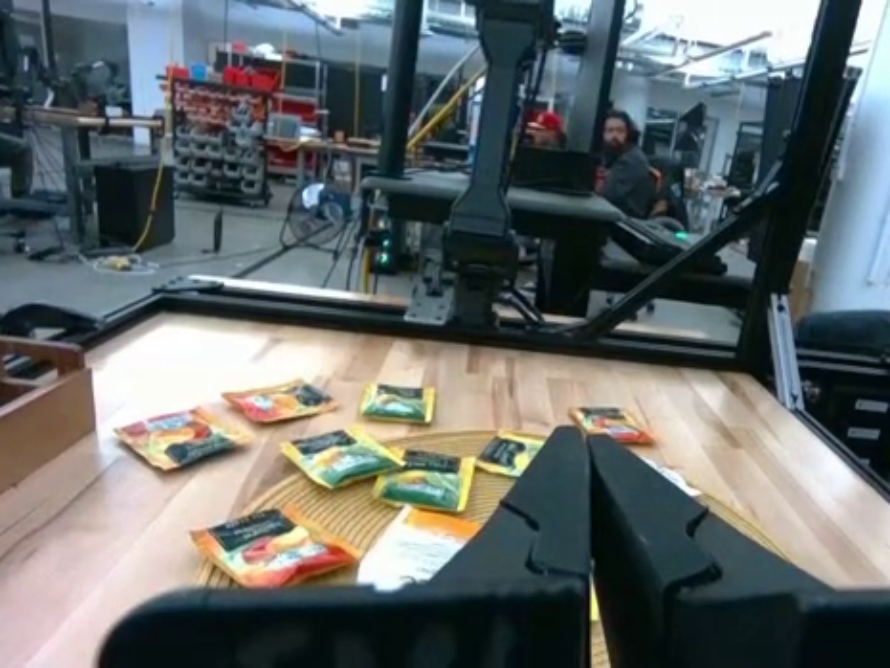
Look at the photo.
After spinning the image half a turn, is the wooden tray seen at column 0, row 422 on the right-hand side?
Yes

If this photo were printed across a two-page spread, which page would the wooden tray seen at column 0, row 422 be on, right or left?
Left

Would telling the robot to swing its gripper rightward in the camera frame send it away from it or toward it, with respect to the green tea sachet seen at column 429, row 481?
Away from it

